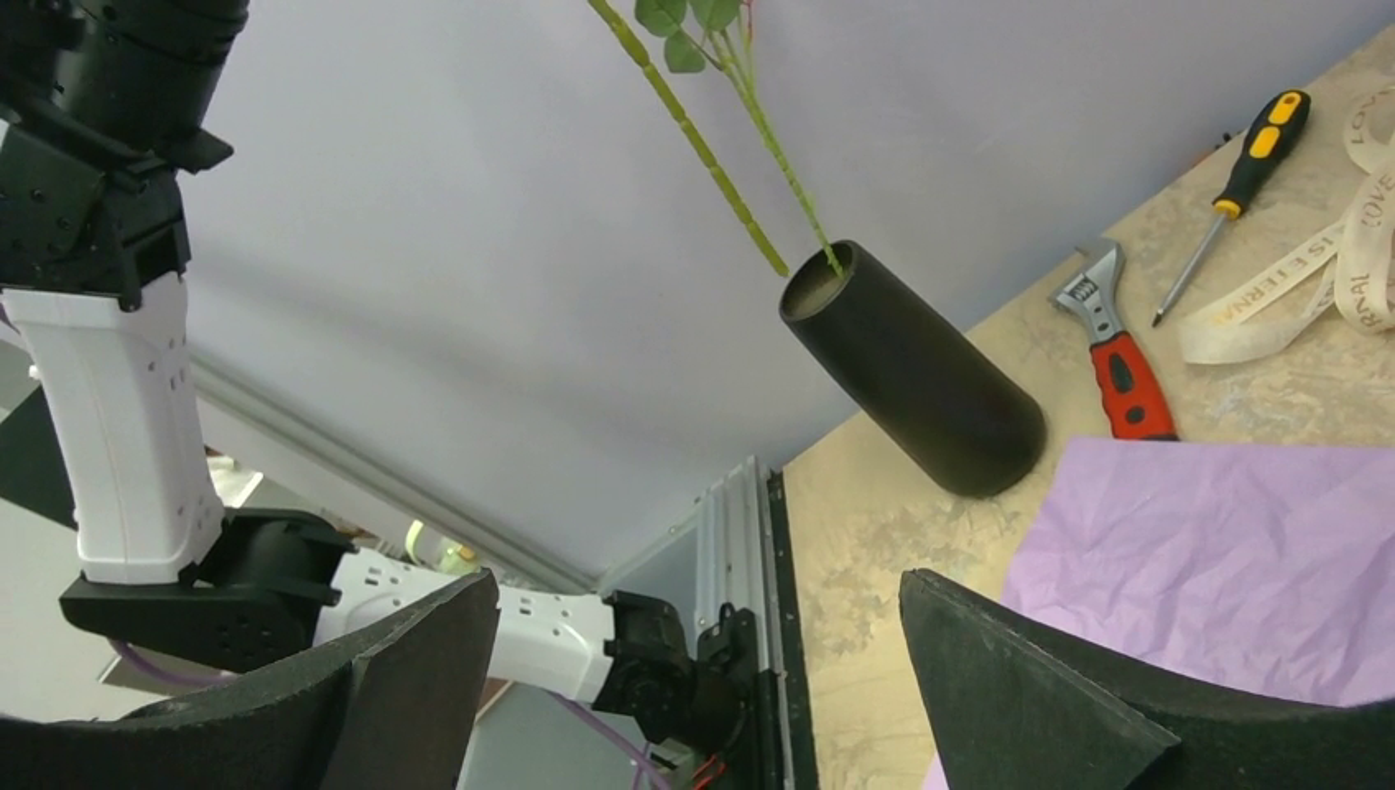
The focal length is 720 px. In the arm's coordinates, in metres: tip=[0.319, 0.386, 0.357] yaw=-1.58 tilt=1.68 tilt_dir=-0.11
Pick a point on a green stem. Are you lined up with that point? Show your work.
Green stem: at (734, 69)
Where the gripper would land if lowered straight down: below the picture
Offset right in the picture ≈ 0.042 m
Offset up in the picture ≈ 0.391 m
Picture right, in the arm's axes = (cos(yaw), sin(yaw)) = (cos(-1.58), sin(-1.58)) = (-0.009, -1.000)
Picture up, in the arm's axes = (-sin(yaw), cos(yaw)) = (1.000, -0.009)
Move = offset right · picture right + offset up · picture up = 0.042 · (-0.009, -1.000) + 0.391 · (1.000, -0.009) = (0.391, -0.046) m
New position = tip + move = (0.319, 0.386) + (0.391, -0.046) = (0.710, 0.340) m
Distance to move = √(0.391² + (-0.046)²) = 0.394 m
Lined up (within 0.02 m)? 0.394 ≥ 0.02, so no
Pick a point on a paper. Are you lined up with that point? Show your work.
Paper: at (1203, 558)
Where the gripper would land if lowered straight down: below the picture
Offset right in the picture ≈ 0.074 m
Offset up in the picture ≈ 0.174 m
Picture right, in the arm's axes = (cos(yaw), sin(yaw)) = (cos(-1.58), sin(-1.58)) = (-0.009, -1.000)
Picture up, in the arm's axes = (-sin(yaw), cos(yaw)) = (1.000, -0.009)
Move = offset right · picture right + offset up · picture up = 0.074 · (-0.009, -1.000) + 0.174 · (1.000, -0.009) = (0.173, -0.076) m
New position = tip + move = (0.319, 0.386) + (0.173, -0.076) = (0.492, 0.310) m
Distance to move = √(0.173² + (-0.076)²) = 0.189 m
Lined up (within 0.02 m)? 0.189 ≥ 0.02, so no
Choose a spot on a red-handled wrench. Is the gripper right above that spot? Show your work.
Red-handled wrench: at (1135, 404)
Where the gripper would land if lowered straight down: below the picture
Offset right in the picture ≈ 0.102 m
Offset up in the picture ≈ 0.290 m
Picture right, in the arm's axes = (cos(yaw), sin(yaw)) = (cos(-1.58), sin(-1.58)) = (-0.009, -1.000)
Picture up, in the arm's axes = (-sin(yaw), cos(yaw)) = (1.000, -0.009)
Move = offset right · picture right + offset up · picture up = 0.102 · (-0.009, -1.000) + 0.290 · (1.000, -0.009) = (0.289, -0.105) m
New position = tip + move = (0.319, 0.386) + (0.289, -0.105) = (0.608, 0.281) m
Distance to move = √(0.289² + (-0.105)²) = 0.307 m
Lined up (within 0.02 m)? 0.307 ≥ 0.02, so no
